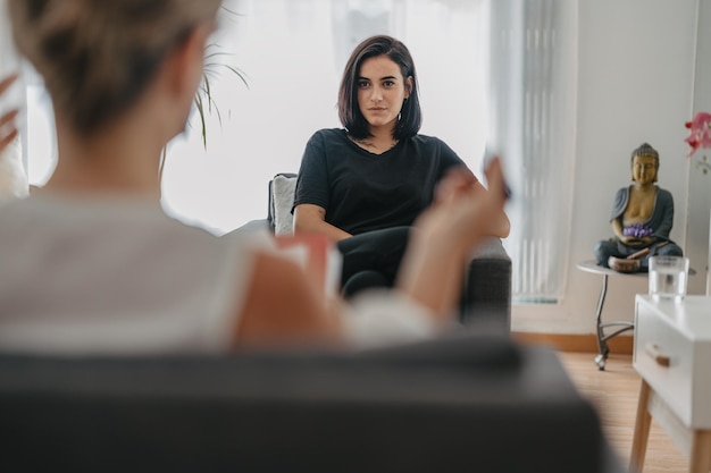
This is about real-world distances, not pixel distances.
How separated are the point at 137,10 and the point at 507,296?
5.57 feet

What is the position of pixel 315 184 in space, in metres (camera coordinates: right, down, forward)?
(-0.13, -0.17, 2.58)

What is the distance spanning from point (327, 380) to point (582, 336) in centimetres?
342

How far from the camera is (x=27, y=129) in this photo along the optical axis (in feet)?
12.9

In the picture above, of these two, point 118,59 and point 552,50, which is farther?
point 552,50

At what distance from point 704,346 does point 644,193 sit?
184cm

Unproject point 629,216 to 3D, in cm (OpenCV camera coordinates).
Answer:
(115, -9, 337)

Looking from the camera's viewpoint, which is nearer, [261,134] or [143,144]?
[143,144]

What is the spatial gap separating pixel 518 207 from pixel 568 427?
3.29 m

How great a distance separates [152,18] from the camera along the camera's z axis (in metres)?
0.58

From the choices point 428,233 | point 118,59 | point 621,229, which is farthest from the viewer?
point 621,229

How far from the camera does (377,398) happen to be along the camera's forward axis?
440 mm

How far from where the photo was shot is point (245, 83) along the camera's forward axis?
12.3 ft

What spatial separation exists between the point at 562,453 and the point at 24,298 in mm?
353

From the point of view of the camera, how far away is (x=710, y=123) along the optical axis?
261 centimetres

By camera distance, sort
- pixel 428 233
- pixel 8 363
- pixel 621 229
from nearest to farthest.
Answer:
pixel 8 363
pixel 428 233
pixel 621 229

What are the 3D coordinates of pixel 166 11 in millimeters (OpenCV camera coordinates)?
(-137, -162, 581)

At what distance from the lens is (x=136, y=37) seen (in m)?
0.57

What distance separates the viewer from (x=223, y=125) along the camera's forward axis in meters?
3.80

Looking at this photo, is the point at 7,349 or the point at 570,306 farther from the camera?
the point at 570,306

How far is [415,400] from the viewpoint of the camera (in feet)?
1.44

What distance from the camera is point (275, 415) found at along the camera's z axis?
442mm

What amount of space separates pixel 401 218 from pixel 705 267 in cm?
173
